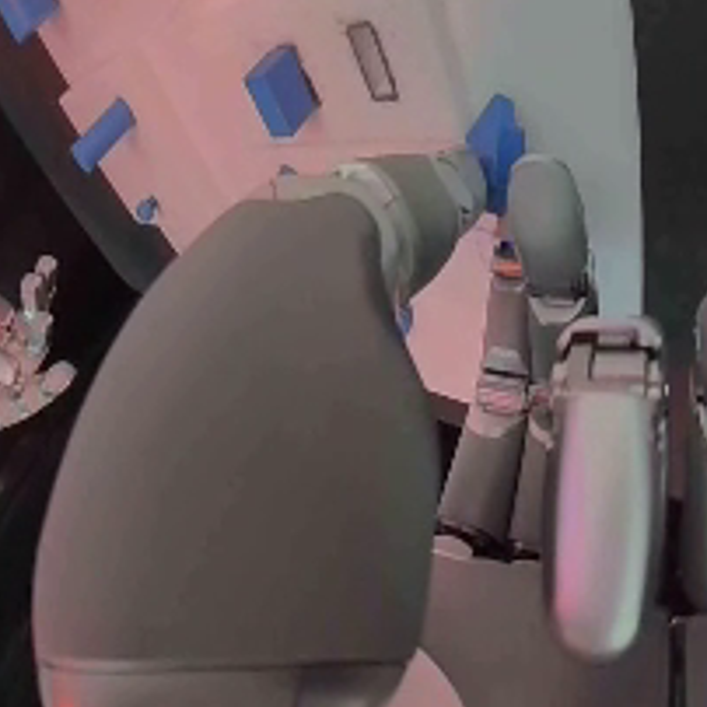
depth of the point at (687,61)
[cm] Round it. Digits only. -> 10
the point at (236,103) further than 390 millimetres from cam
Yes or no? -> no
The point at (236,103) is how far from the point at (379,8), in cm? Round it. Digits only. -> 10
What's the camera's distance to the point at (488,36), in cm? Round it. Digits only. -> 13
